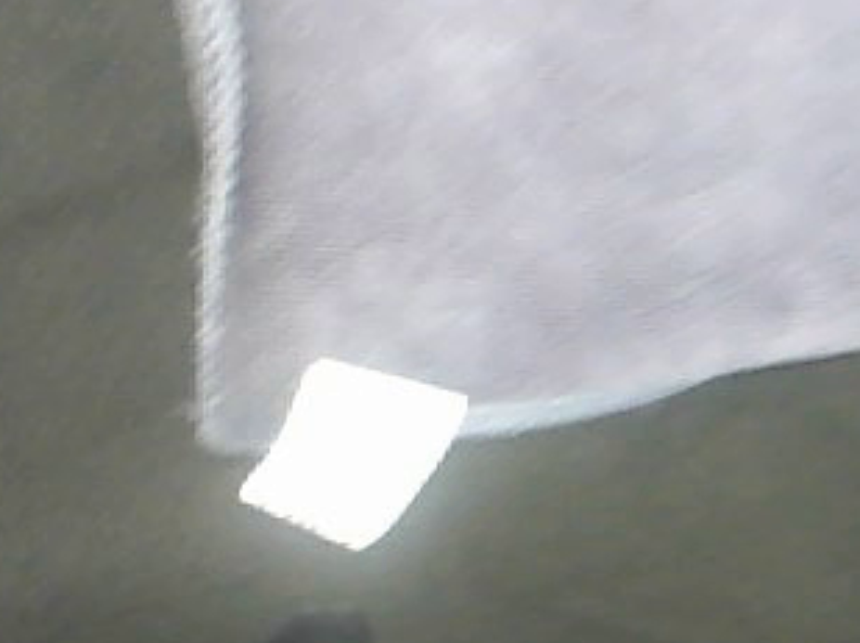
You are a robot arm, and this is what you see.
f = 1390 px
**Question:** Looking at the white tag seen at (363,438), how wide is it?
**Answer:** 2.5 cm

